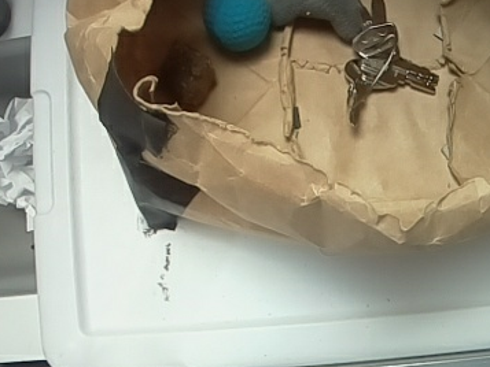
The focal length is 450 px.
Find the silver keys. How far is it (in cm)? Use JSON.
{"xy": [378, 66], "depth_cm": 28.4}
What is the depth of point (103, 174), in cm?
28.7
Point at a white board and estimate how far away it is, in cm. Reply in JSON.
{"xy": [346, 306], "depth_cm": 27.9}
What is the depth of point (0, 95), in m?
0.318
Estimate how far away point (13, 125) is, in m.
0.318
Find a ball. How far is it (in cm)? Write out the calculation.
Location: (236, 17)
Edge pixels: (205, 15), (269, 15)
Span in the image = 269 - 205 = 64 px
Real span ≈ 3.8 cm
Depth = focal length · real span / span in the image = 450 · 3.8 / 64 = 26.7 cm
